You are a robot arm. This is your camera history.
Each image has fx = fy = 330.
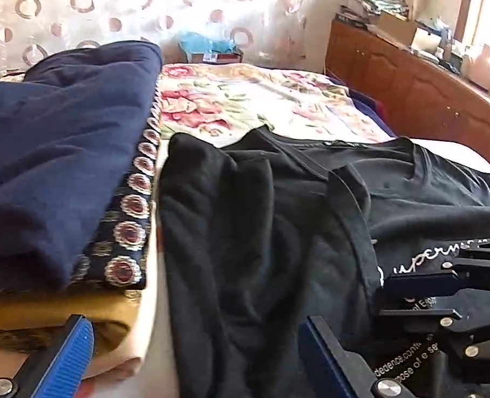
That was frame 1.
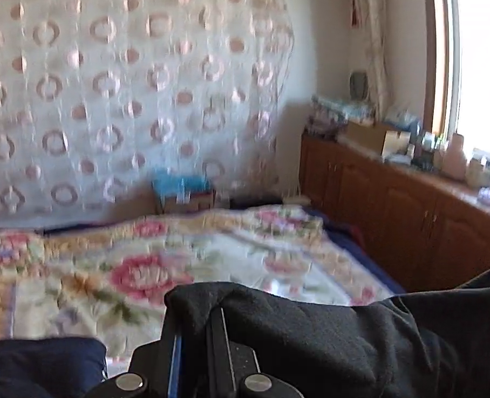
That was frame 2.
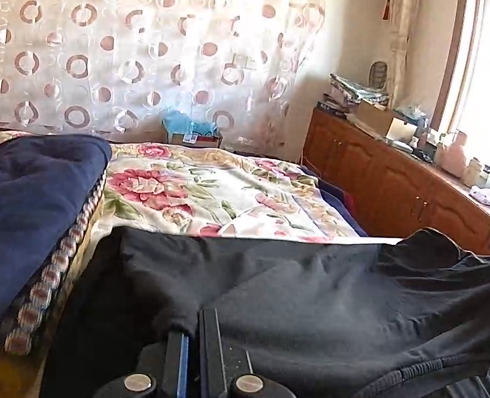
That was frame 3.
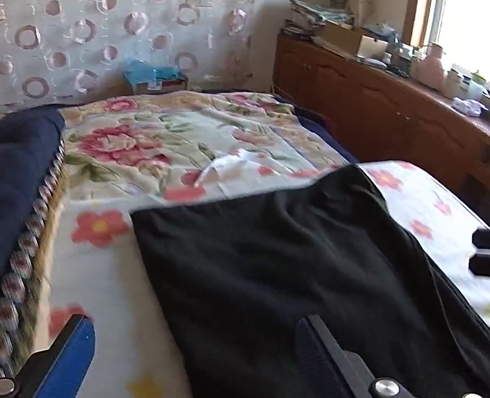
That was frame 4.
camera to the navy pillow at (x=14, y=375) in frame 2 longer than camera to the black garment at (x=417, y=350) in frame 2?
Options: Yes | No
Yes
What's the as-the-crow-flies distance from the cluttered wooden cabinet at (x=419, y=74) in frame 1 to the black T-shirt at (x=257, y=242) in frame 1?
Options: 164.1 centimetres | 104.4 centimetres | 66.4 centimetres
164.1 centimetres
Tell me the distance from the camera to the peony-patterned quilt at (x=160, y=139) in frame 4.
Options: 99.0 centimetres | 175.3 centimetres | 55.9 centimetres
99.0 centimetres
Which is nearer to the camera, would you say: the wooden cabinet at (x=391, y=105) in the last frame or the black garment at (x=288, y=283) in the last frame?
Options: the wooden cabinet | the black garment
the black garment
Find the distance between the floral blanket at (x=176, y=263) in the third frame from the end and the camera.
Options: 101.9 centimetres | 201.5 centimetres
101.9 centimetres
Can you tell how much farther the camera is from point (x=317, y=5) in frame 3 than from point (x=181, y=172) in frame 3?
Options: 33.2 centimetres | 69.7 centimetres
69.7 centimetres
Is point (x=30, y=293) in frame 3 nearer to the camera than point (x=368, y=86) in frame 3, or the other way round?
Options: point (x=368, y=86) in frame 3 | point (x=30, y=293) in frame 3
point (x=30, y=293) in frame 3
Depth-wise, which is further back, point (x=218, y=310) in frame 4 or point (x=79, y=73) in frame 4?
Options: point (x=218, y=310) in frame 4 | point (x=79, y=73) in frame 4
point (x=79, y=73) in frame 4
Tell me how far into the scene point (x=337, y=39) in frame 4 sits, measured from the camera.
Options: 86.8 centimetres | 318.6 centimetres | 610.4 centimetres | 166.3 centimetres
166.3 centimetres
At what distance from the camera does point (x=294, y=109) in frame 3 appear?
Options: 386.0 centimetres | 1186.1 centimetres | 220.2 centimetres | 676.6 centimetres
220.2 centimetres
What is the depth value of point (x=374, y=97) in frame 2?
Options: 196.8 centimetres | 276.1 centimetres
196.8 centimetres
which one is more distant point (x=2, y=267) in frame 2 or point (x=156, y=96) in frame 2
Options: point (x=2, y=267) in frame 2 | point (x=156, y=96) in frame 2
point (x=156, y=96) in frame 2
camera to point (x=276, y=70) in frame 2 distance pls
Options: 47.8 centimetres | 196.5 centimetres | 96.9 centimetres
196.5 centimetres
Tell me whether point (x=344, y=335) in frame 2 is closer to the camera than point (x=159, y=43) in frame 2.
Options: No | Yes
Yes
